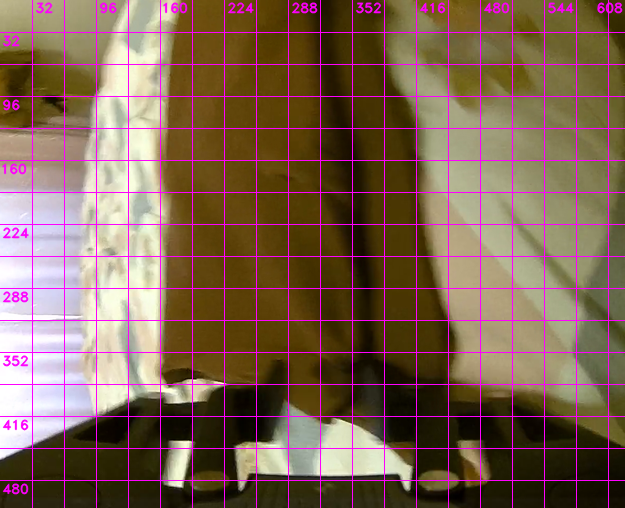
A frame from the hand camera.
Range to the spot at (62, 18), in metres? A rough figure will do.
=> The spot at (62, 18) lies at roughly 1.51 metres from the camera.
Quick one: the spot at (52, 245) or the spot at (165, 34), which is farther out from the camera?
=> Of the spot at (165, 34) and the spot at (52, 245), the one sitting further away is the spot at (52, 245).
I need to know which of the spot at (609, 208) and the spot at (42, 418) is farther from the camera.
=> Between the spot at (609, 208) and the spot at (42, 418), the greater distance from the camera belongs to the spot at (42, 418).
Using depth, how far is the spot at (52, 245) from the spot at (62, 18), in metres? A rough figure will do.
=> The spot at (62, 18) lies at a distance from the spot at (52, 245) of about 1.28 metres.
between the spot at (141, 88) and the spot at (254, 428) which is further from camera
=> Of the pair the spot at (141, 88) and the spot at (254, 428), the one farther out is the spot at (141, 88).
